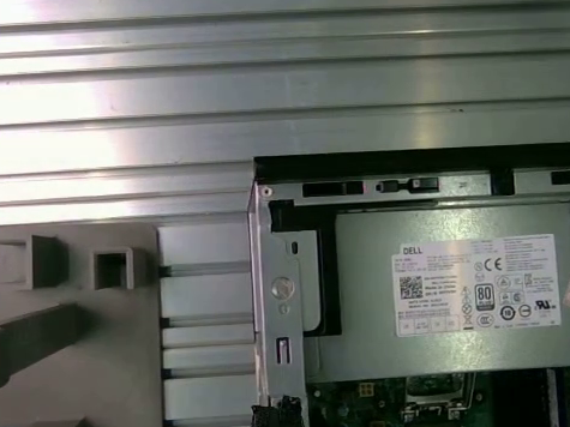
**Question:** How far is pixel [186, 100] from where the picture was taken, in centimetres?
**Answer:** 37.8

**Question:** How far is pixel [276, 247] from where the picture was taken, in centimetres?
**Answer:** 20.2

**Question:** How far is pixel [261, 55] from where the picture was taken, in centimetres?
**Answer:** 38.7

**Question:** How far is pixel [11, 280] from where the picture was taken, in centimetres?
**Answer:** 34.7

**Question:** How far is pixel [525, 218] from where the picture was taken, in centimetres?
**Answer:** 22.7

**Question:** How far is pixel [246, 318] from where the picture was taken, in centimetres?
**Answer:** 36.6

